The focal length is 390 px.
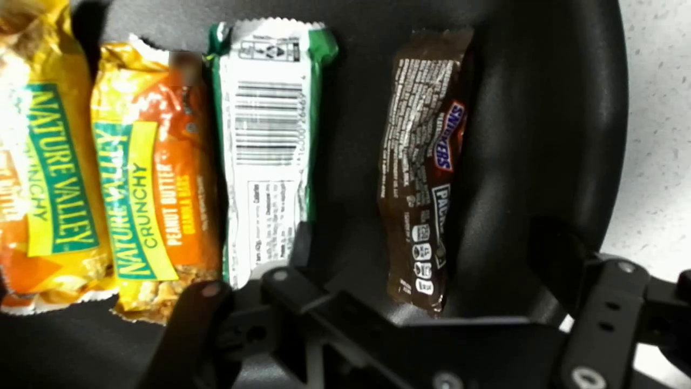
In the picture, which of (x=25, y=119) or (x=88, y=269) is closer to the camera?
(x=25, y=119)

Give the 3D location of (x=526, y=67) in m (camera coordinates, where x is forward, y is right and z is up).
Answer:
(0.171, 0.077, 0.053)

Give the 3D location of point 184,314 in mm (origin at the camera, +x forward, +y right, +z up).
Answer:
(96, -40, -30)

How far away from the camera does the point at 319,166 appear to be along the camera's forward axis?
185 mm

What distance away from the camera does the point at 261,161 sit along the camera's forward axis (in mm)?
147

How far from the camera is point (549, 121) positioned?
0.18 m

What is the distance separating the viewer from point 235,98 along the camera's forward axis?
0.14 meters

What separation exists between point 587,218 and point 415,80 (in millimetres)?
105

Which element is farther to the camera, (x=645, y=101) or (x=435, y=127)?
(x=645, y=101)

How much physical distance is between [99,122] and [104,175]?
0.02m

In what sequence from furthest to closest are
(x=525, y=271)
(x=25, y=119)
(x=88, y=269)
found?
(x=525, y=271) → (x=88, y=269) → (x=25, y=119)

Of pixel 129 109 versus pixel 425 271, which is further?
pixel 425 271

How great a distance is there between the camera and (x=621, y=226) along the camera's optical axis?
0.718 ft

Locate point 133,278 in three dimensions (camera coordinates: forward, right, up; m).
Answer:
(0.164, -0.090, -0.037)

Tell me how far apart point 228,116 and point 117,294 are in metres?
0.11

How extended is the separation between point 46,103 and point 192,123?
0.05m

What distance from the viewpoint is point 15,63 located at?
0.439 ft

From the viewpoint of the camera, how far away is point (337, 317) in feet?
0.29

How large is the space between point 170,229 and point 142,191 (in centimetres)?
1.8

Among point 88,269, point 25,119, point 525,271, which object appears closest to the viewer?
point 25,119

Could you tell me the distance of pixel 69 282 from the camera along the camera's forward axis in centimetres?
16.5

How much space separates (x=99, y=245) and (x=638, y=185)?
26.4 cm

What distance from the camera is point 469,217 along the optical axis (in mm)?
199
